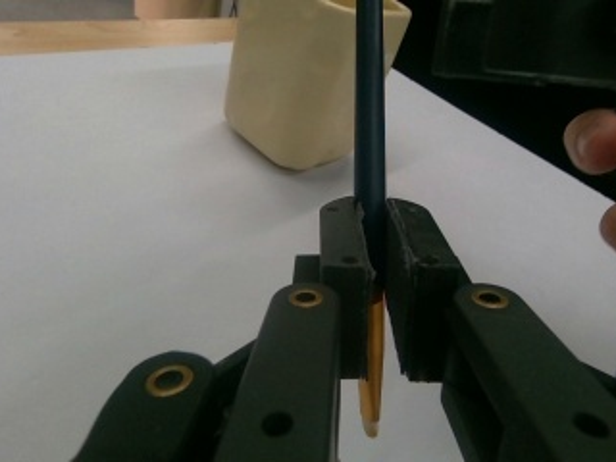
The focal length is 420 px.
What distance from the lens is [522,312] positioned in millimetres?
67

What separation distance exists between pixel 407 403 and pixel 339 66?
0.177 meters

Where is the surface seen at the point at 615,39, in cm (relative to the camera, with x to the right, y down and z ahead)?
(5.3, -3.3, 6.9)

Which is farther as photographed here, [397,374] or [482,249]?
[482,249]

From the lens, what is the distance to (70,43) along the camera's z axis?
37.0 cm

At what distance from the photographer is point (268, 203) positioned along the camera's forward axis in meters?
0.258

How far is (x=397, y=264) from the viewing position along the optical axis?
0.090 m

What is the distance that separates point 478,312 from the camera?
2.65 inches

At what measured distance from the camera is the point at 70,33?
0.381 metres

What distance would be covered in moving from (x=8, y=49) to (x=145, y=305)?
28.5 centimetres

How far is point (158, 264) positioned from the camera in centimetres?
20.3

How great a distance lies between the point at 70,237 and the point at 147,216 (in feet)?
0.122

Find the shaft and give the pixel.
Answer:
(368,126)

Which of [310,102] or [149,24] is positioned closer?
[310,102]

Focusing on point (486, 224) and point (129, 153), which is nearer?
point (129, 153)

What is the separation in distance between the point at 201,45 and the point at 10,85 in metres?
0.174

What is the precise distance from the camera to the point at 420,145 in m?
0.371

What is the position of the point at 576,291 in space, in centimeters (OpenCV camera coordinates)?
(18.6, 4.2, 27.8)
